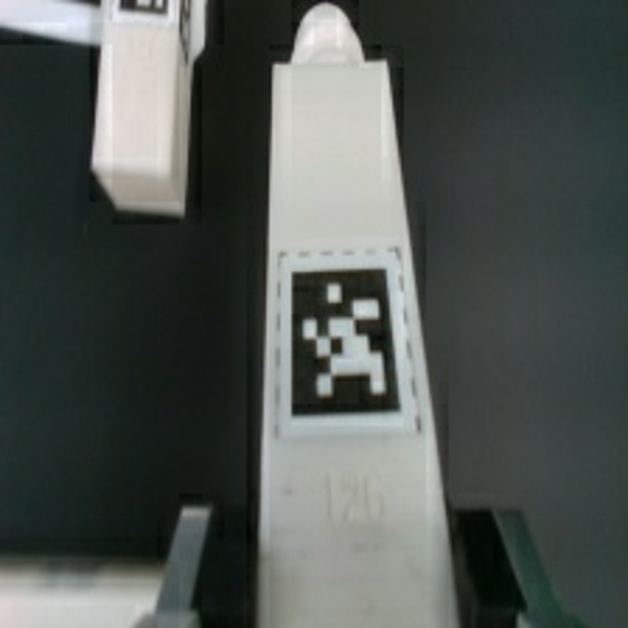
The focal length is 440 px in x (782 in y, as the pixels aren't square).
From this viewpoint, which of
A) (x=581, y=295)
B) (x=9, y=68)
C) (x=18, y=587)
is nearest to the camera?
(x=18, y=587)

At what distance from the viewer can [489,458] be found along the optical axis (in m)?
0.22

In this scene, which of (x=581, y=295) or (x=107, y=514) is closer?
(x=107, y=514)

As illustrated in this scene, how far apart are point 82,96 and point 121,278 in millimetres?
54

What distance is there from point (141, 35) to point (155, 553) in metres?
0.13

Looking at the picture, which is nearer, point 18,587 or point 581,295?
point 18,587

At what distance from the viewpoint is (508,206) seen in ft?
0.76

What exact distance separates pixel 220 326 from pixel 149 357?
0.03 metres

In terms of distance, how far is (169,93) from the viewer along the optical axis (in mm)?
186

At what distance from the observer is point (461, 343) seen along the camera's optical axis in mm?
221

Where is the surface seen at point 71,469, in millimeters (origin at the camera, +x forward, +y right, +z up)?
(197, -109, -40)

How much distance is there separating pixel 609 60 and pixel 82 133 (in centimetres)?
27.9

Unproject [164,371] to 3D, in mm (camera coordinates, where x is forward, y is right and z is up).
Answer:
(205, -71, -16)

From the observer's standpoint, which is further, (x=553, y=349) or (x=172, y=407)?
(x=553, y=349)

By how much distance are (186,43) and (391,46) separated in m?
0.10

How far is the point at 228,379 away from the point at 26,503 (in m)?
0.09

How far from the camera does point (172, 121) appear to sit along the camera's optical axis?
18.6cm

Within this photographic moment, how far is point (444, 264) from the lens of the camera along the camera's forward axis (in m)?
0.22

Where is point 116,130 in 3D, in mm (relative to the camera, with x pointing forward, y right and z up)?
(182, -83, 41)

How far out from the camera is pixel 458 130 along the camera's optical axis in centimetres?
23.2

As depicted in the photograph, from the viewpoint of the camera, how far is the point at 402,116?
0.23 meters

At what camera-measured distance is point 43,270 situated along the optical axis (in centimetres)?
20.3

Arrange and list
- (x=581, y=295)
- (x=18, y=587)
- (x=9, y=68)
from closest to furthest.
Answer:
1. (x=18, y=587)
2. (x=9, y=68)
3. (x=581, y=295)
